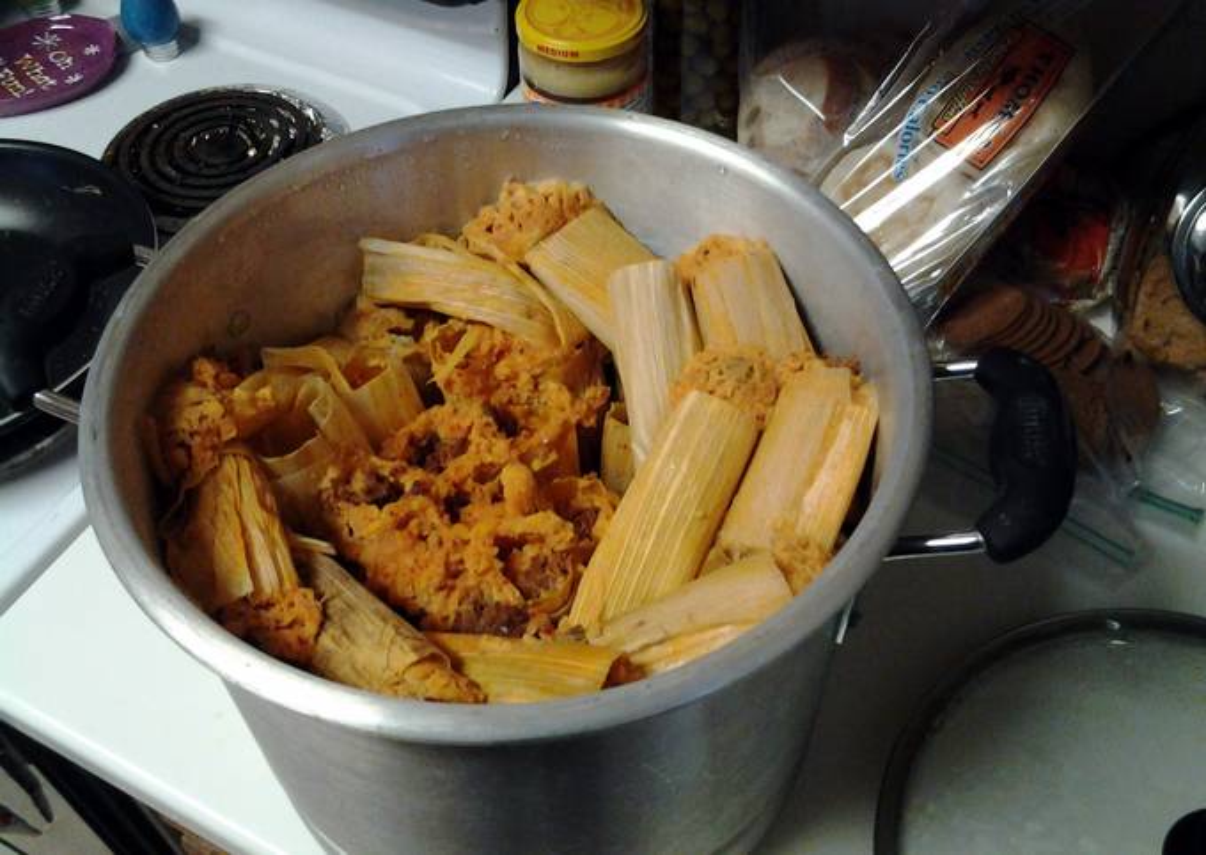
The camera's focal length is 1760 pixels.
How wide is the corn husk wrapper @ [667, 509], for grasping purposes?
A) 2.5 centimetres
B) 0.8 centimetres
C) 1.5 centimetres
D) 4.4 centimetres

D)

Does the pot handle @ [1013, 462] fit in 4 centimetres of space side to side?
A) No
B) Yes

A)

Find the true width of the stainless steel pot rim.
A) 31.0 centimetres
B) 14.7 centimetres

A)

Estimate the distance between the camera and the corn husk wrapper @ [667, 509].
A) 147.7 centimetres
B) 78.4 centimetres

B)

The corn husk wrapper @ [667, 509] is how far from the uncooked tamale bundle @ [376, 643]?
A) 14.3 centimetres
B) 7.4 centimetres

A)

